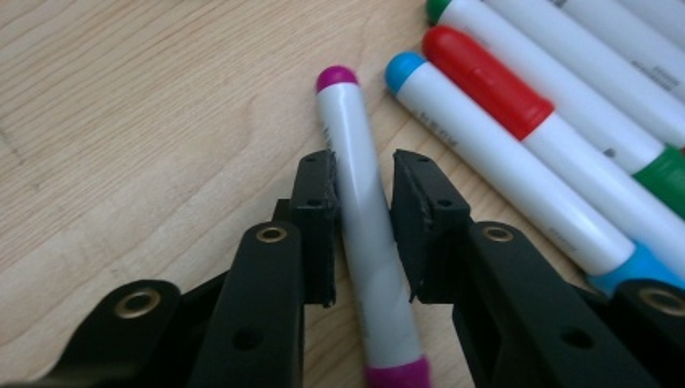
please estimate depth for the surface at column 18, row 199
Its depth is about 110 mm.
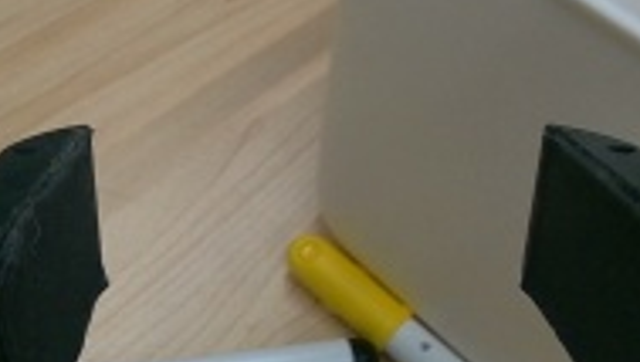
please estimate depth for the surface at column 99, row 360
Its depth is about 233 mm.
